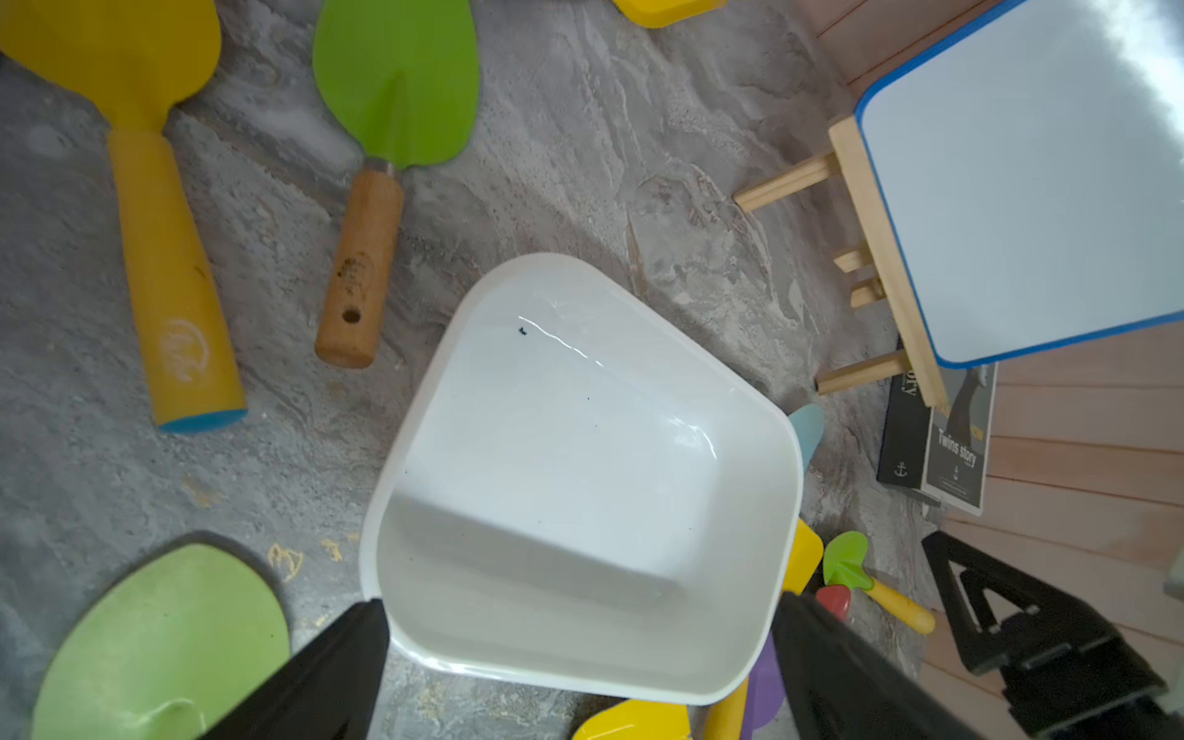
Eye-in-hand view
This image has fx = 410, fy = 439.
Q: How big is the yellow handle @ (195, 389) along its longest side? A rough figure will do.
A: 104 mm
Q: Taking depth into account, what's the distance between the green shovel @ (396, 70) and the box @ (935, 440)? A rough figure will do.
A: 552 mm
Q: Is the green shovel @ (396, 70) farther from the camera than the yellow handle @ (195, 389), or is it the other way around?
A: the green shovel
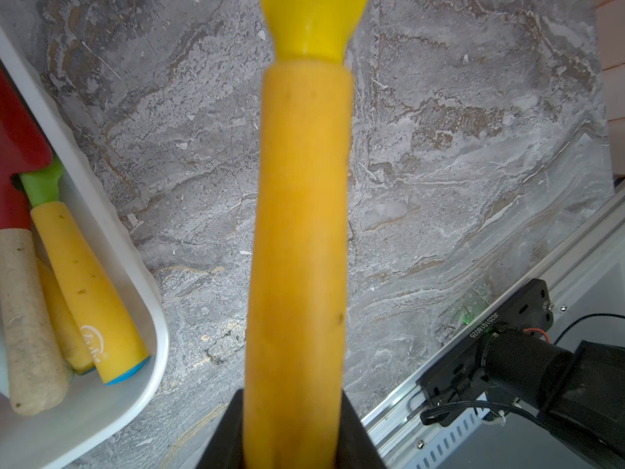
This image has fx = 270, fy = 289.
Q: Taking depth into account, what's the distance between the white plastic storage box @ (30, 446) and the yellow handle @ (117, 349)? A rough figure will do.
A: 67 mm
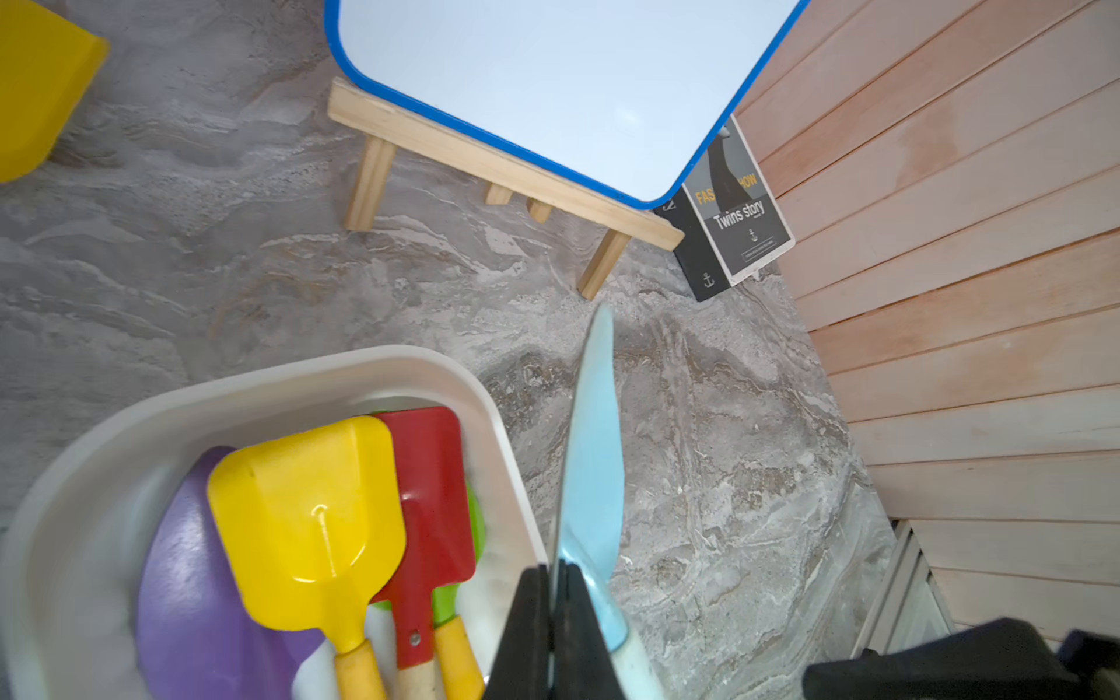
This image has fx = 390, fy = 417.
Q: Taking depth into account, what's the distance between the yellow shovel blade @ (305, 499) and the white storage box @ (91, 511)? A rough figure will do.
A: 68 mm
